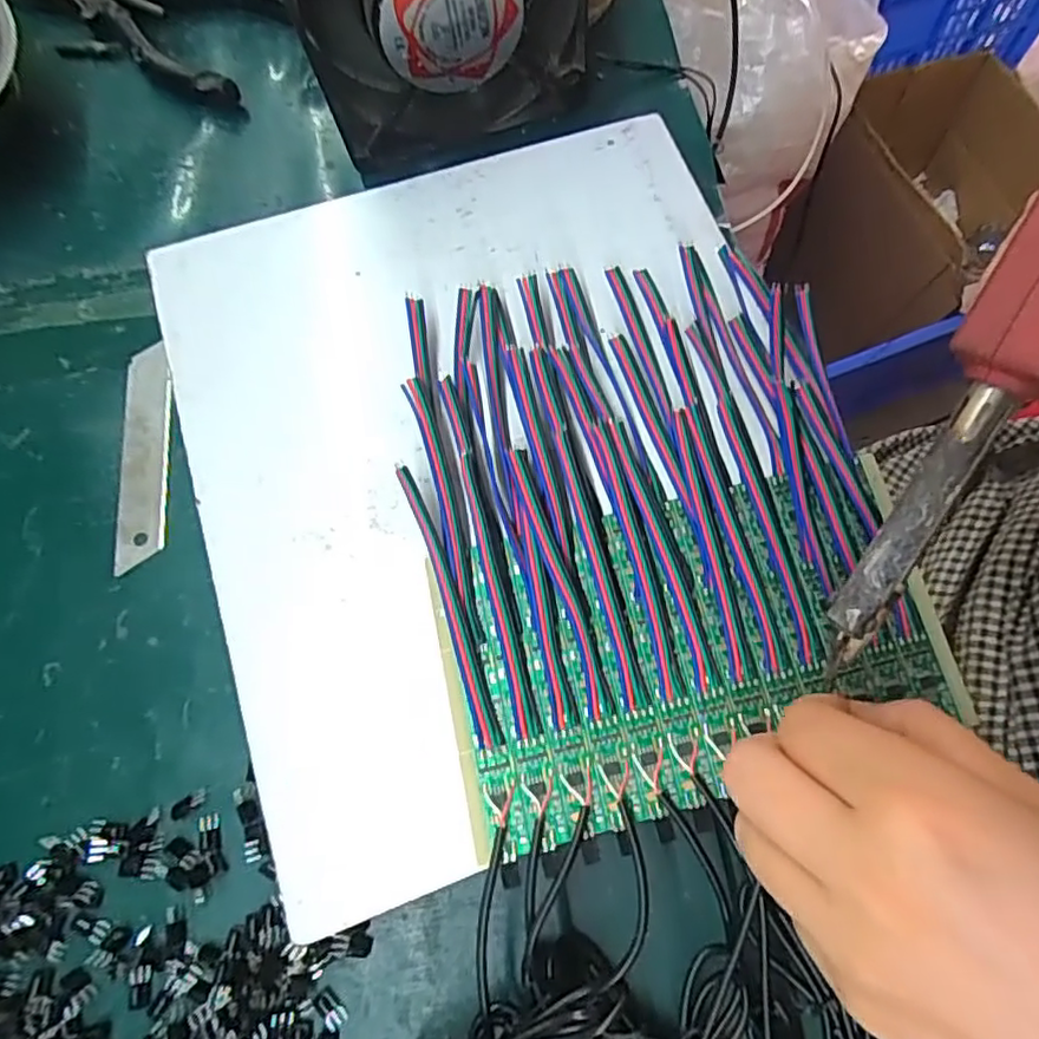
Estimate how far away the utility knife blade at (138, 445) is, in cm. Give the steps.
Edges: (150, 346), (138, 566)
True size ≈ 9.1 cm
Size in the image = √((150 - 138)² + (566 - 346)²) = 220 px
Focal length ≈ 690 px
Depth = focal length · true size / size in the image = 690 · 9.1 / 220 = 28.5 cm
